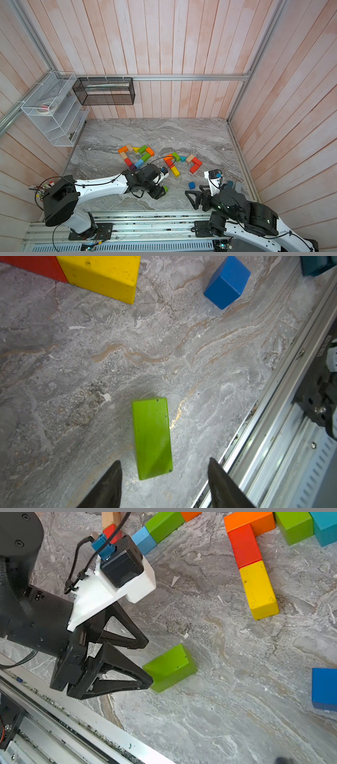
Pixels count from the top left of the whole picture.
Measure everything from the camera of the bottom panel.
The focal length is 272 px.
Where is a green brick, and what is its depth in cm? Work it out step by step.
Position in the image: (169, 667)
Edge pixels: (161, 655), (177, 682)
Size in pixels = √((177 - 161)² + (682 - 655)²) = 31 px
True size ≈ 3.8 cm
Distance = focal length · true size / size in pixels = 272 · 3.8 / 31 = 33.3 cm
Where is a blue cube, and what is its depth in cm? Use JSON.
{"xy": [332, 689], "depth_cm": 24.5}
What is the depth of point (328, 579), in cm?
31.2
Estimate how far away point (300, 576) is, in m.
0.331
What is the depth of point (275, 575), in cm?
34.7
